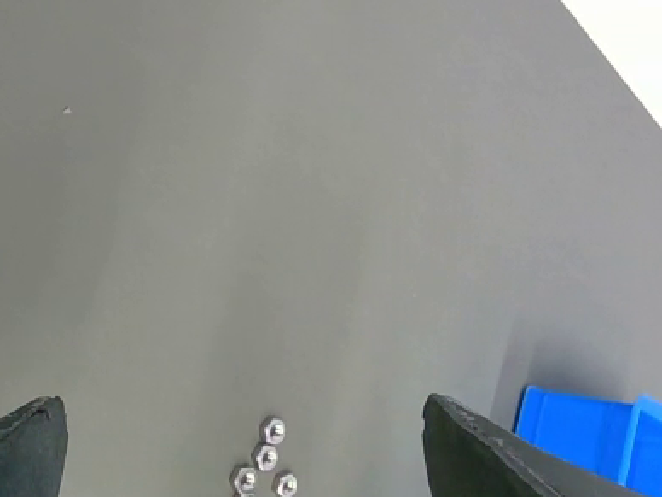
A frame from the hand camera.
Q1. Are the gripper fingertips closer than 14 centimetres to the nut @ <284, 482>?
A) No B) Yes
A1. A) No

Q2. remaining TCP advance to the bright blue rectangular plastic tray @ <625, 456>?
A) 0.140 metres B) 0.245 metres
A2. A) 0.140 metres

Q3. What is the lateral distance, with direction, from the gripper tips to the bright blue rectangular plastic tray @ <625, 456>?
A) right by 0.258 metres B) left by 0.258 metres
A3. A) right by 0.258 metres

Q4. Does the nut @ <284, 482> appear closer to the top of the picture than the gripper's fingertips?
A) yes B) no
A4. B) no

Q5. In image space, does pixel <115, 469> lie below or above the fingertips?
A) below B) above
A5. A) below

